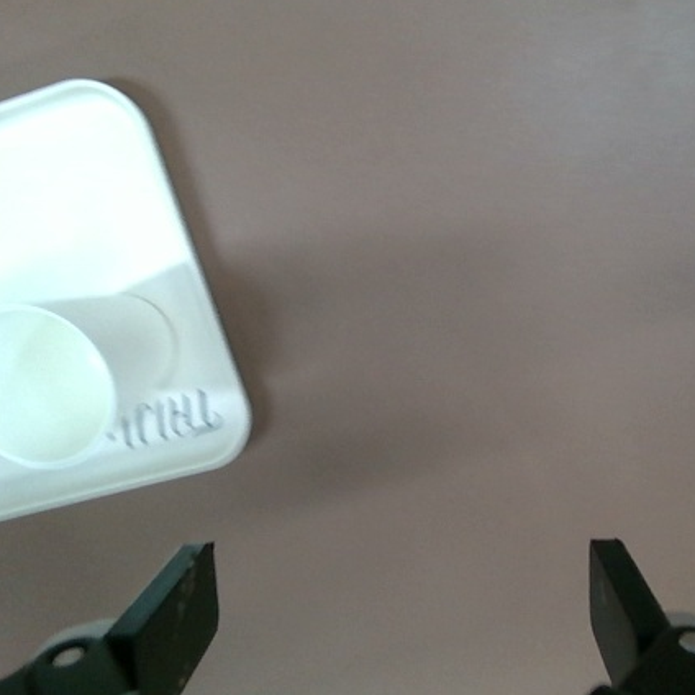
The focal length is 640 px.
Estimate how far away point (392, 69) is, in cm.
32.4
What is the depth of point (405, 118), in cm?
32.9
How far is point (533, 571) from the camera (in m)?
0.384
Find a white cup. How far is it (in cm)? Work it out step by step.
Location: (17, 399)
Endpoints: (56, 304), (70, 464)
Apparent size = √((70 - 56)² + (464 - 304)²) = 161 px
Actual size ≈ 7.5 cm
Distance from the camera = focal length × actual size / apparent size = 640 × 7.5 / 161 = 29.8 cm
